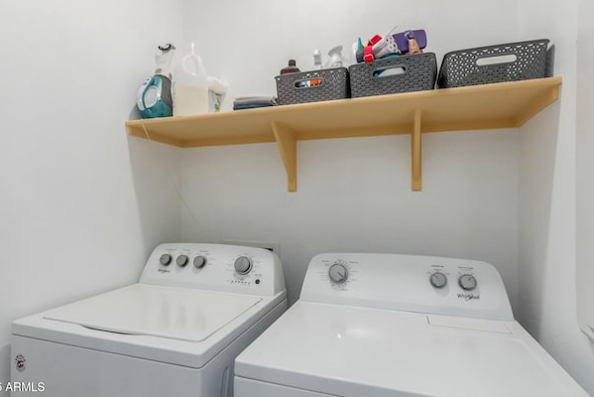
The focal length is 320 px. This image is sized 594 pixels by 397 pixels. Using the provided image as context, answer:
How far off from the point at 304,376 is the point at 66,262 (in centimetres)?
89

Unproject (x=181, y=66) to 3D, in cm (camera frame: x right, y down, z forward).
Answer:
(-48, -56, 131)

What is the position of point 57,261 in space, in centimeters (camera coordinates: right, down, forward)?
(-78, 20, 101)

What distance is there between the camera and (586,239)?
0.69 meters

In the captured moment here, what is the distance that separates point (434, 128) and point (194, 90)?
98 centimetres

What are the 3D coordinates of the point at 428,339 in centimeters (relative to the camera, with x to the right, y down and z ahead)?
(34, 36, 83)

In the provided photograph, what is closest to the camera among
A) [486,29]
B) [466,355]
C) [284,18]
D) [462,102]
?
[466,355]

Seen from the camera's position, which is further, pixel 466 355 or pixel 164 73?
pixel 164 73

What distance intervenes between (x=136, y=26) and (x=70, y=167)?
2.27ft

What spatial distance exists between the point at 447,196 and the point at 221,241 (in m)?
1.03

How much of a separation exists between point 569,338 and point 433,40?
1099 millimetres

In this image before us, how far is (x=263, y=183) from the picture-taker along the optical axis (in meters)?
1.49

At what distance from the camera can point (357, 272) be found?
1.11m

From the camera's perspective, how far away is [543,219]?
0.95 meters

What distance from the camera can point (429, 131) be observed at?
1275 millimetres

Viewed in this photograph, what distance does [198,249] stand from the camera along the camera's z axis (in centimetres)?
130

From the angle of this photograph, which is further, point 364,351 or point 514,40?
point 514,40

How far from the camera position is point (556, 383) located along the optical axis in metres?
0.64

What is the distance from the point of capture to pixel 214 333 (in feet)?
2.65

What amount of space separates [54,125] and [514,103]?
1.49 m

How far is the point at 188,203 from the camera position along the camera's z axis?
64.0 inches

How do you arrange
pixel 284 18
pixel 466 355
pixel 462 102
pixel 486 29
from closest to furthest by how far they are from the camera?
pixel 466 355 < pixel 462 102 < pixel 486 29 < pixel 284 18

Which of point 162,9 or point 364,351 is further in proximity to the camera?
point 162,9
